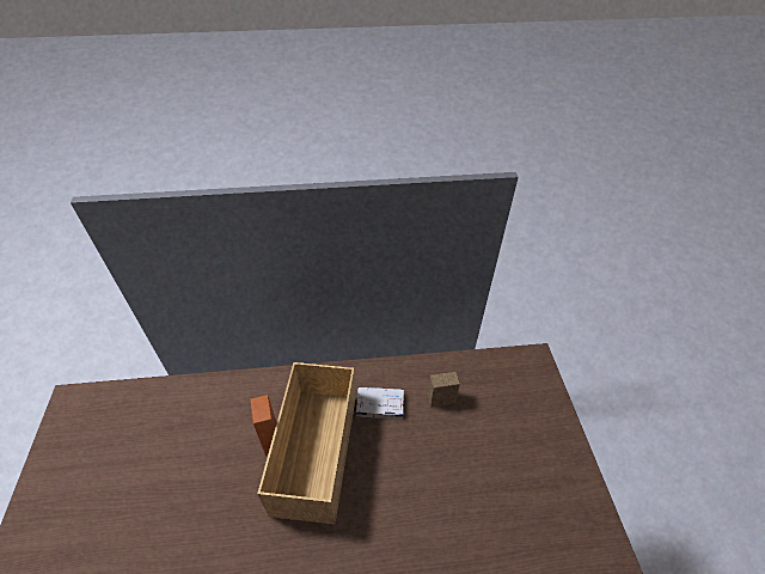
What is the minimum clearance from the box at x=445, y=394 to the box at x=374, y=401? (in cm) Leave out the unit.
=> 4.2
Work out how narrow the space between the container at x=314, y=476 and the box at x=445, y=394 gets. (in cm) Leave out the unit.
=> 12.7
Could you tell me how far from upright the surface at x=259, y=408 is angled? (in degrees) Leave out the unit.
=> 90
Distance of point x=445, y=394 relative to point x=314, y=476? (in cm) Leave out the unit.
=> 25.0
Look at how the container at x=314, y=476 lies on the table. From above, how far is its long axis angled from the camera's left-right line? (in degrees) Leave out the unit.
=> 84
